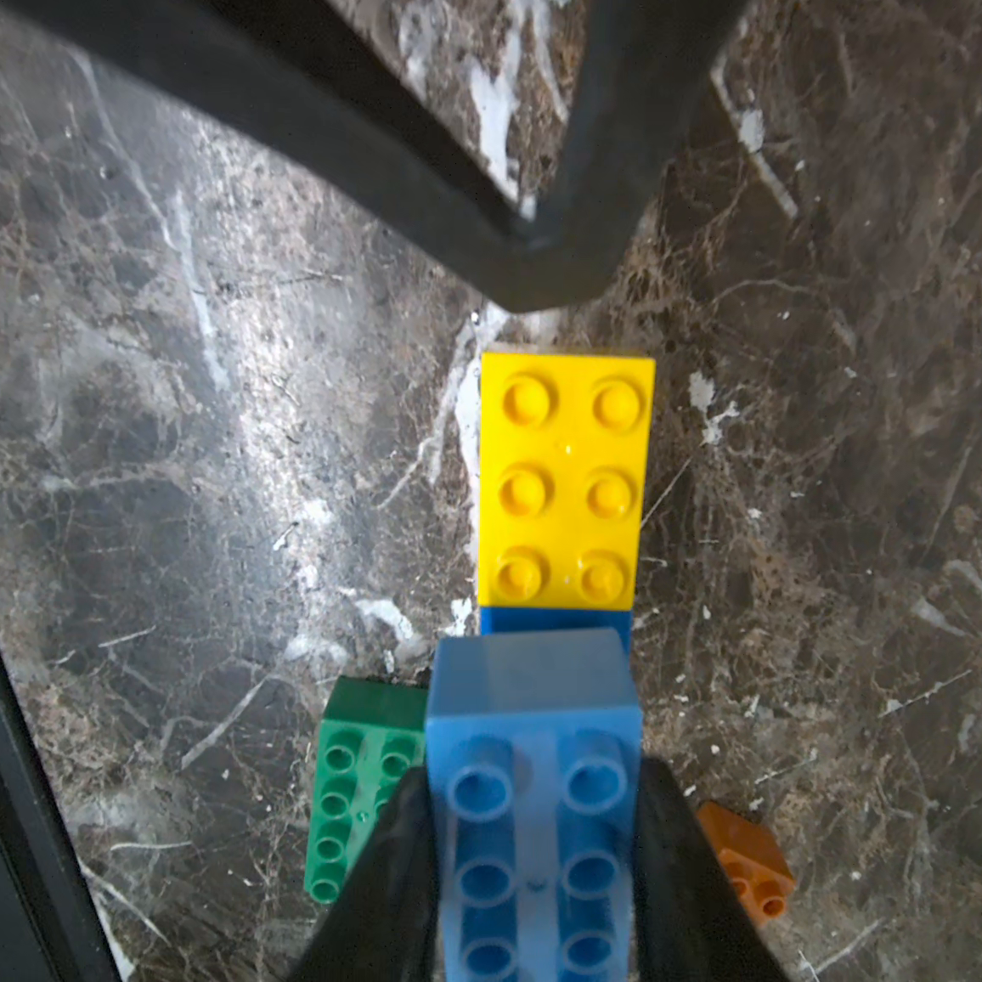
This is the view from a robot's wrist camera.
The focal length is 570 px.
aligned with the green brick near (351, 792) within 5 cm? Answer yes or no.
no

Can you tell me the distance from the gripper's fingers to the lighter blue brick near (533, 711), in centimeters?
roughly 2.2 cm

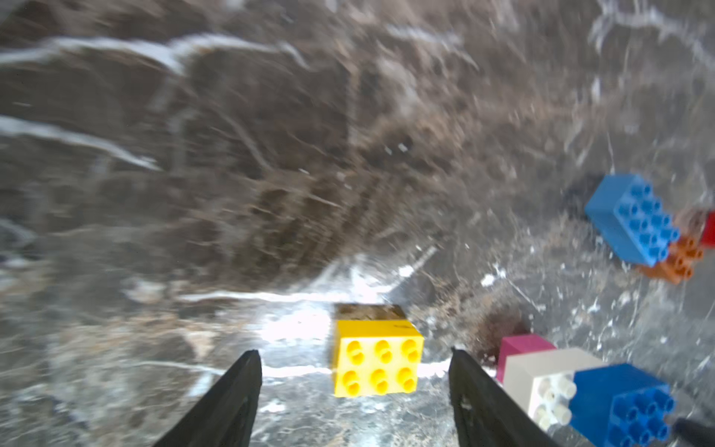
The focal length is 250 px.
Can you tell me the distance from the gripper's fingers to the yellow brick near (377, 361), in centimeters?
roughly 4.7 cm

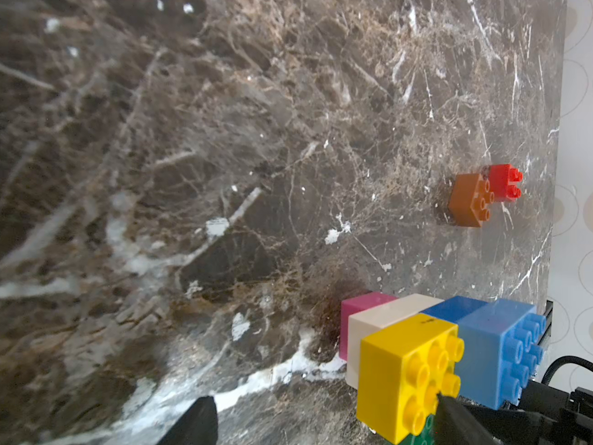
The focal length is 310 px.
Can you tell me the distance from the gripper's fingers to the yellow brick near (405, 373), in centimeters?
roughly 3.2 cm

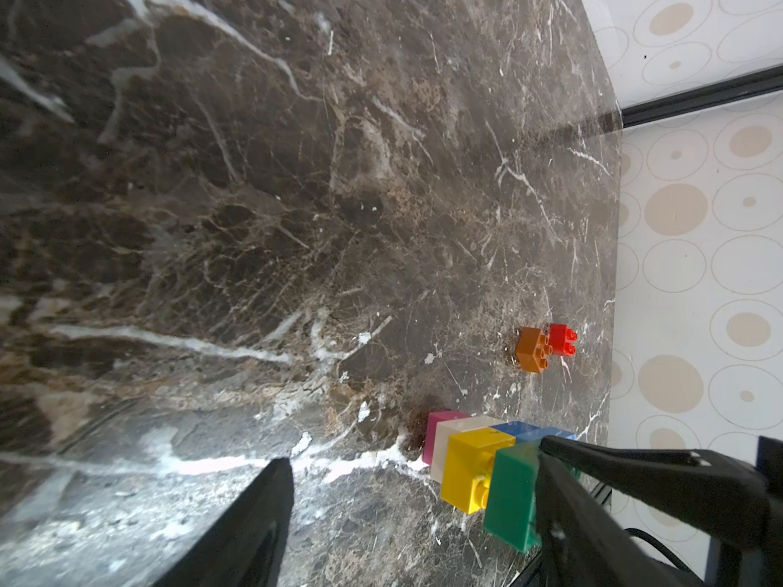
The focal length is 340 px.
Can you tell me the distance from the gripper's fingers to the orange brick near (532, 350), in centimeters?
roughly 26.6 cm

